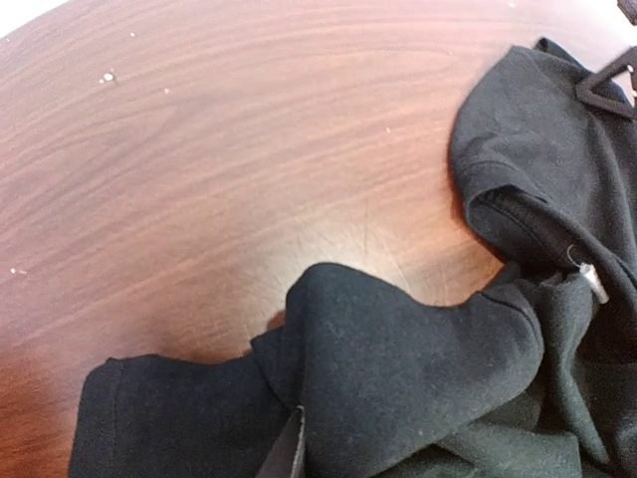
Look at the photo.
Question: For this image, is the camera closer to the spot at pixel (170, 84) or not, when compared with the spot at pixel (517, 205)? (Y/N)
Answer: N.

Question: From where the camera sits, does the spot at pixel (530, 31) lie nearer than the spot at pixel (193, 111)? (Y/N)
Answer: N.

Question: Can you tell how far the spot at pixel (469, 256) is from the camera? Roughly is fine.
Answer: 17 centimeters.

